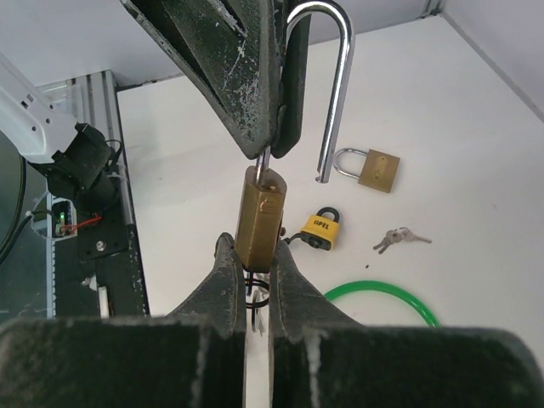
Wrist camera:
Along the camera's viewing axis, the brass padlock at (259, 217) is 110 mm out.
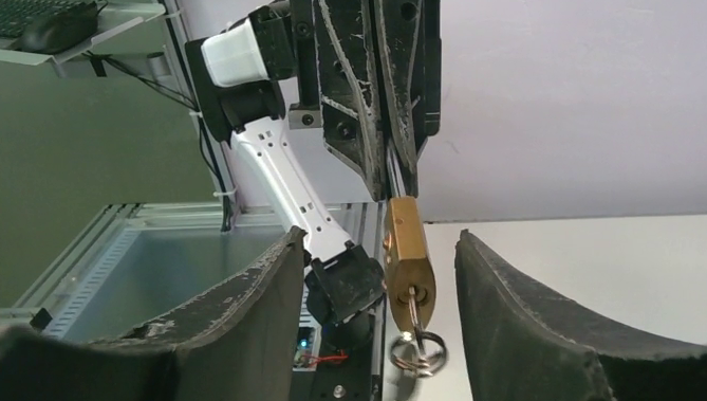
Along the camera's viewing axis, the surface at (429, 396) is 542 mm out.
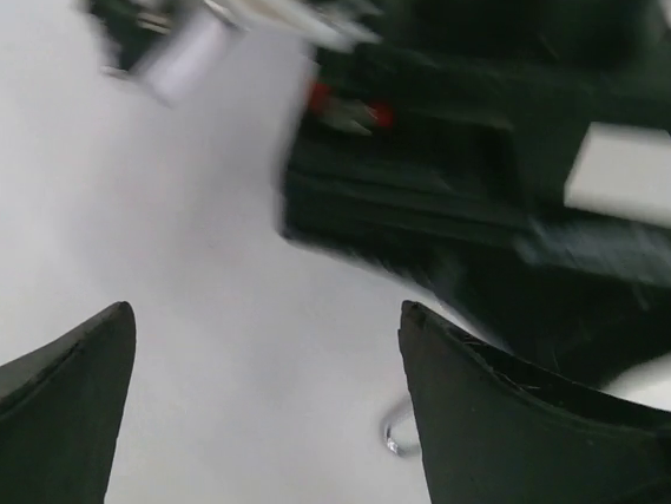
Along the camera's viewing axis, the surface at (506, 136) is 118 mm out.
